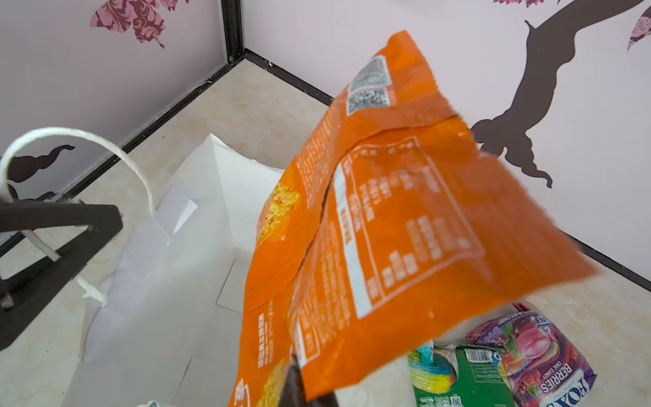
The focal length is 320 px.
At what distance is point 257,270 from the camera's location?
0.146 metres

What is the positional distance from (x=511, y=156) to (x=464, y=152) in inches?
23.89

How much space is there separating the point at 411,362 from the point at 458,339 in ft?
0.285

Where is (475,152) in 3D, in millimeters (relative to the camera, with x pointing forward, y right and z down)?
(86, 39, -13)

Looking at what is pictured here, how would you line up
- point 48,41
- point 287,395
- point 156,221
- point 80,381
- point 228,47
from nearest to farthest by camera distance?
1. point 287,395
2. point 80,381
3. point 156,221
4. point 48,41
5. point 228,47

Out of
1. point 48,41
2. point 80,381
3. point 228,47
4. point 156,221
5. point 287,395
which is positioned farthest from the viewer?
point 228,47

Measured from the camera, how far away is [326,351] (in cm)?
7.7

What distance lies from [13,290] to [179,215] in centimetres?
11.4

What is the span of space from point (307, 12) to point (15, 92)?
0.484m

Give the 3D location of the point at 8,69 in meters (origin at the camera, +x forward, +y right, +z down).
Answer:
(0.391, -0.419, -0.166)

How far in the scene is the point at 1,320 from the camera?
143 millimetres

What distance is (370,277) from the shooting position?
2.94 inches

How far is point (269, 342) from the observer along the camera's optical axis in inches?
4.78

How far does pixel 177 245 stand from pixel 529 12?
53.1 cm

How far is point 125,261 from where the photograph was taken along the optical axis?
21.5 cm

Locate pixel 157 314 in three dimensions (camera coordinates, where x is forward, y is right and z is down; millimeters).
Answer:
(268, -147, 90)

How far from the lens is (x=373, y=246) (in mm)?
77

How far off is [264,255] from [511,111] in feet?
1.828

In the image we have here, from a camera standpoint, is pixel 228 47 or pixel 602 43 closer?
pixel 602 43

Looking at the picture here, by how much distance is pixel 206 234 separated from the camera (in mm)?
319

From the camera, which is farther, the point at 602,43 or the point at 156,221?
the point at 602,43

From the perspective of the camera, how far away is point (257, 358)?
123 mm

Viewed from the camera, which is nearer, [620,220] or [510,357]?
[510,357]
